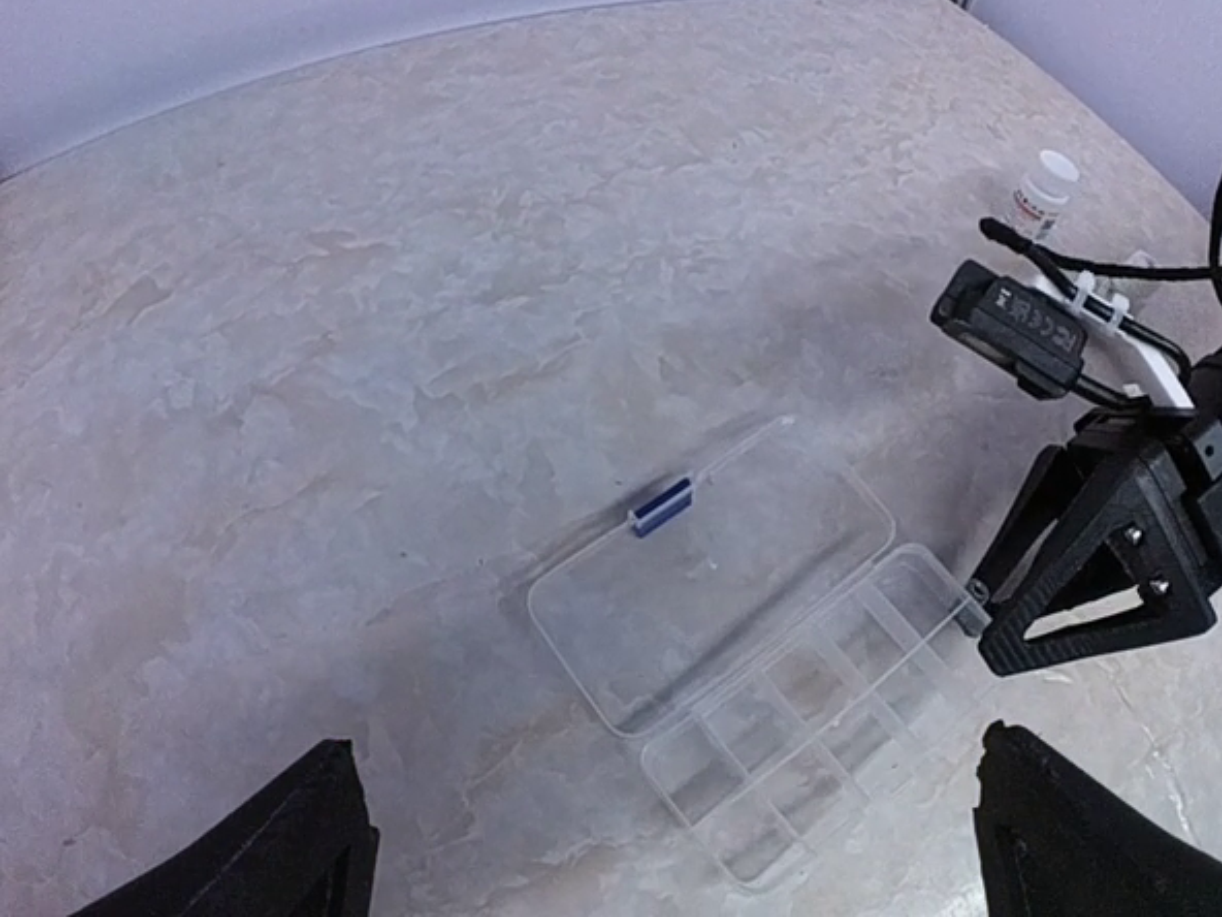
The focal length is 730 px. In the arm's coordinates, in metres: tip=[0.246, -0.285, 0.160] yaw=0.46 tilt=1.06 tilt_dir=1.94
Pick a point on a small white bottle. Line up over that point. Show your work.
Small white bottle: pixel (1047, 184)
Where the gripper would land: (599, 827)
Error right in the picture ≈ 0.254 m
Error up in the picture ≈ 0.322 m
Picture right, in the arm's axes = (cos(yaw), sin(yaw)) = (cos(0.46), sin(0.46)) = (0.896, 0.444)
Picture up, in the arm's axes = (-sin(yaw), cos(yaw)) = (-0.444, 0.896)
Move = error right × picture right + error up × picture up = 0.254 × (0.896, 0.444) + 0.322 × (-0.444, 0.896) = (0.085, 0.401) m
New position = tip + move = (0.246, -0.285) + (0.085, 0.401) = (0.331, 0.116) m
Length of the move = √(0.085² + 0.401²) = 0.410 m
Lined up before the move (within 0.02 m)? 0.410 ≥ 0.02, so no
